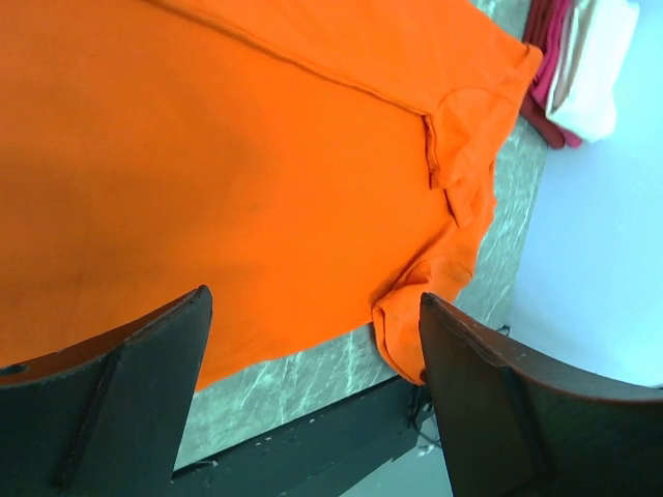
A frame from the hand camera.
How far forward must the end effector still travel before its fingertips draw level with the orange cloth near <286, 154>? Approximately 14.0 centimeters
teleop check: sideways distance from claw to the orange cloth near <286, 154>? Left 2.5 centimeters
